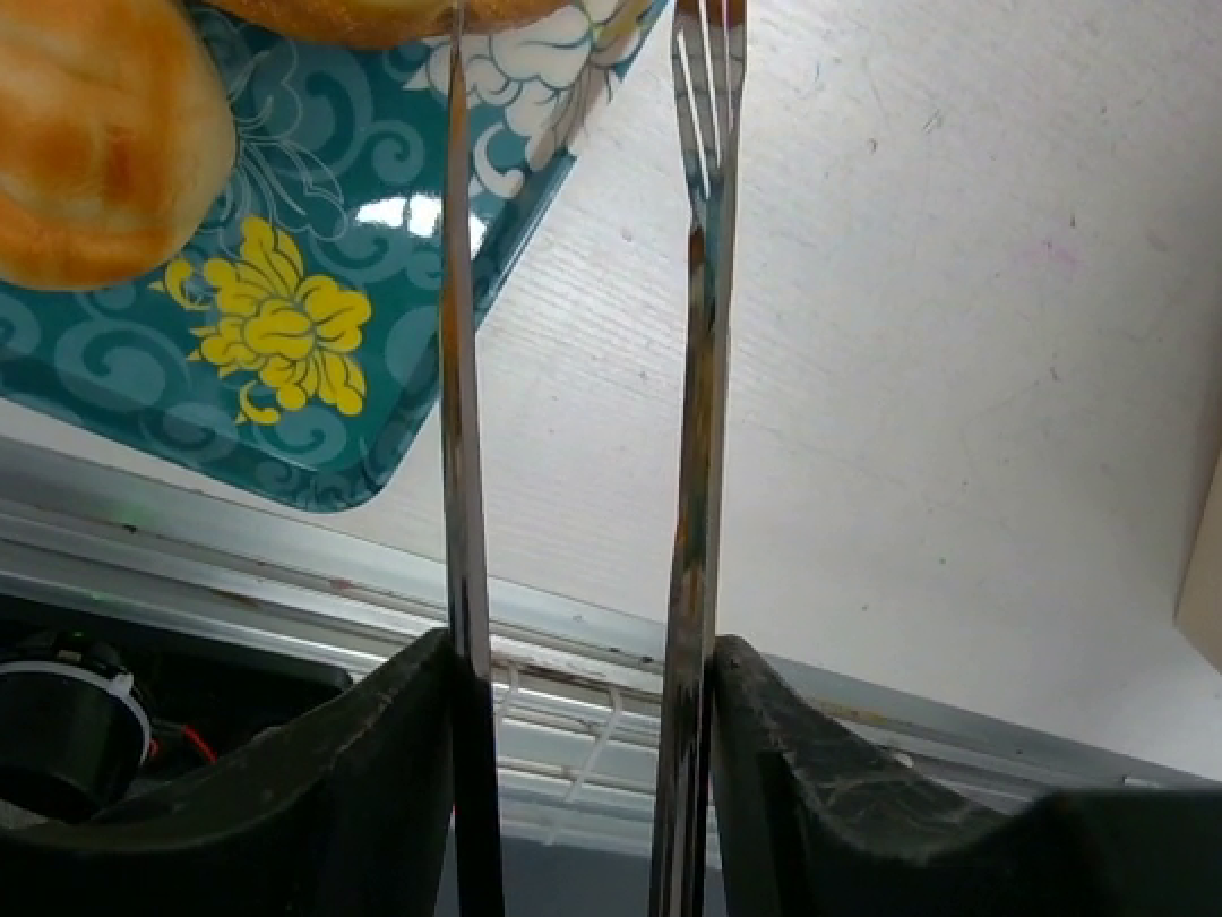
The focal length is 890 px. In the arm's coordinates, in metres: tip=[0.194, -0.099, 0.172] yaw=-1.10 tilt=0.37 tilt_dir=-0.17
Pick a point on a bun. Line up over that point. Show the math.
Bun: at (73, 134)
Spot straight below the gripper: (487, 326)
Gap right in the image ≈ -0.088 m
Gap up in the image ≈ 0.067 m
Image right, in the arm's axes = (cos(yaw), sin(yaw)) = (cos(-1.10), sin(-1.10)) = (0.454, -0.891)
Image up, in the arm's axes = (-sin(yaw), cos(yaw)) = (0.891, 0.454)
Move = gap right × image right + gap up × image up = -0.088 × (0.454, -0.891) + 0.067 × (0.891, 0.454) = (0.020, 0.109) m
New position = tip + move = (0.194, -0.099) + (0.020, 0.109) = (0.214, 0.010) m
Length of the move = √(0.020² + 0.109²) = 0.111 m
Lined up before moving (within 0.02 m)? 0.111 ≥ 0.02, so no
